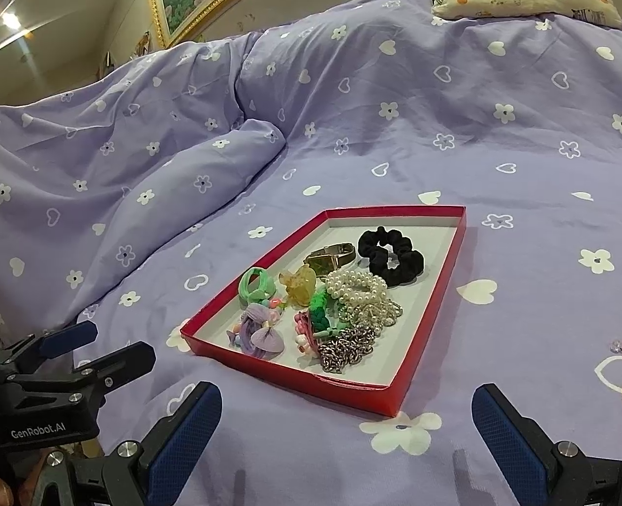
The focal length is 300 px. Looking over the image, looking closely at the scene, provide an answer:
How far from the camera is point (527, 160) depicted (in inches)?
15.75

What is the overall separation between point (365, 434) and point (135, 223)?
2.080 feet

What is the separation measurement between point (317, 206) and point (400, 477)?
0.473m

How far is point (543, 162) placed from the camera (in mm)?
379

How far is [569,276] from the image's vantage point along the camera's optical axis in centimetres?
20.2

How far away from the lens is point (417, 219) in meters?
0.385

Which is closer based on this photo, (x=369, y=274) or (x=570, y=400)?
(x=570, y=400)

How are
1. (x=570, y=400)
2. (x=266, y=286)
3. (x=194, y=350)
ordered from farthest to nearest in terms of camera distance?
(x=266, y=286), (x=194, y=350), (x=570, y=400)

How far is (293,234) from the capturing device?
16.03 inches

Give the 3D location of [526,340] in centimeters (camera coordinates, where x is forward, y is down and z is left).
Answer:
(16.5, 5.6, -14.9)

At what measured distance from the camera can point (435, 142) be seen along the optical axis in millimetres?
528

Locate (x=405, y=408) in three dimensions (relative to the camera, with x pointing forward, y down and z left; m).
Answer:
(0.154, 0.090, -0.054)

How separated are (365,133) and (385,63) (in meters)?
0.173

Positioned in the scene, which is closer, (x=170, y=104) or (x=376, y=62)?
(x=376, y=62)

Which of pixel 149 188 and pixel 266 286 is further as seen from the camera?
pixel 149 188

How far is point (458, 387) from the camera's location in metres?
0.153

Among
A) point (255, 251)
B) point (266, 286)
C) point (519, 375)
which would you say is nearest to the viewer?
point (519, 375)

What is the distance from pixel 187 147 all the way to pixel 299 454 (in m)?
0.908

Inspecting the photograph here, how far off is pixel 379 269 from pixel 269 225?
0.290 metres

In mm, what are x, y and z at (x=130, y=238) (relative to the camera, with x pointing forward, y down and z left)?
(570, -44, 390)

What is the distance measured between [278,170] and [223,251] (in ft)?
1.156

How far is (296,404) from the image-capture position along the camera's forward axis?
16.9cm

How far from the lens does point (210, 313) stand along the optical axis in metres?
0.298
